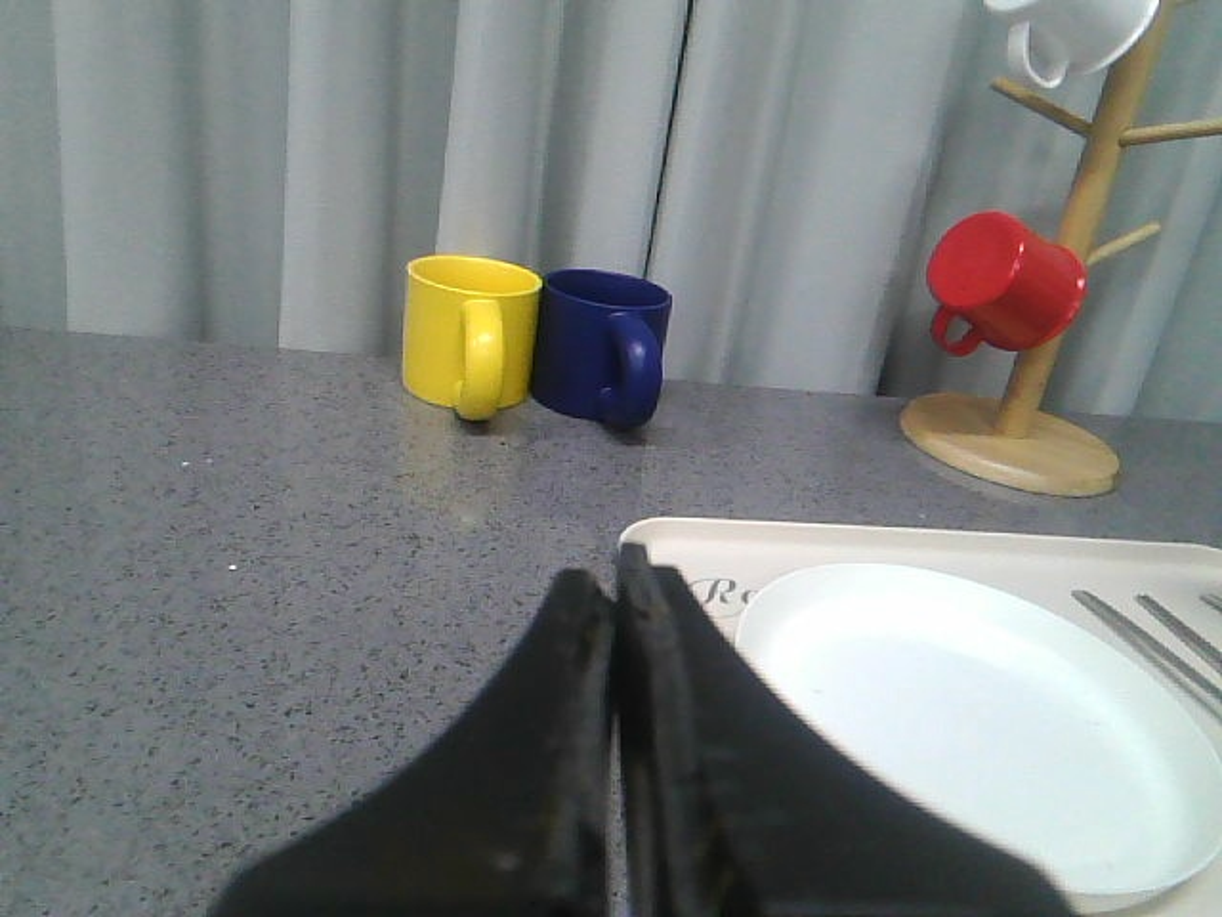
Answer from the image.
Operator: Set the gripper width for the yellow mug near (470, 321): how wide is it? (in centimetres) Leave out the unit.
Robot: 8.7
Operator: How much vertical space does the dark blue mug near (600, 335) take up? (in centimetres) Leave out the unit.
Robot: 8.0
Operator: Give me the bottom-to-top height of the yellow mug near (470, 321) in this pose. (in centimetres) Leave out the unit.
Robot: 8.0
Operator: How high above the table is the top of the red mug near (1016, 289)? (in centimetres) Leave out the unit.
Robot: 16.1
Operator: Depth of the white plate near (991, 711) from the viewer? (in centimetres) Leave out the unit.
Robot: 39.7
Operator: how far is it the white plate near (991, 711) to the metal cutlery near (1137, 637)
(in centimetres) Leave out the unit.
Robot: 12.3
